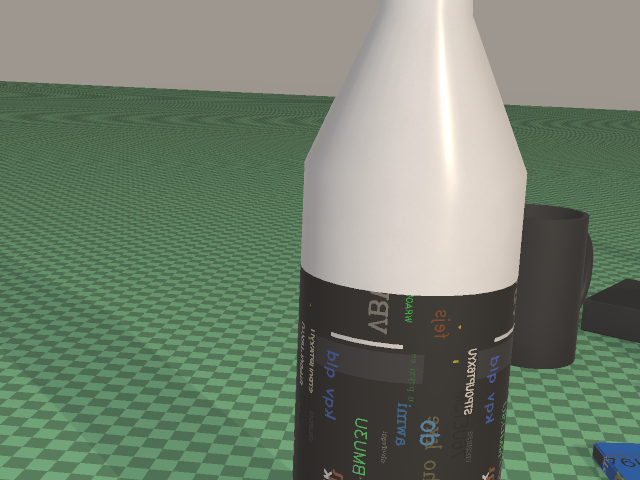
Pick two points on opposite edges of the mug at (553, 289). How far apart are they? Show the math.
True span ≈ 12.8 cm
Edge pixels: (546, 368), (561, 207)
Span in pixels = √((561 − 546)² + (368 − 207)²) = 162 px
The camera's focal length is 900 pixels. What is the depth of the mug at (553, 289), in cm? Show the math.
Depth = focal length × true span ÷ span in pixels = 900 × 12.8 ÷ 162 = 71.1 cm
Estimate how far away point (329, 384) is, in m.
0.298
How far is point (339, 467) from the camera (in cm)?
30.0
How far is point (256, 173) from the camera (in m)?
1.677
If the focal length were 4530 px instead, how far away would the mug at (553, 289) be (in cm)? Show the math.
Depth = focal length × true span ÷ span in pixels = 4530 × 12.8 ÷ 162 = 357.9 cm
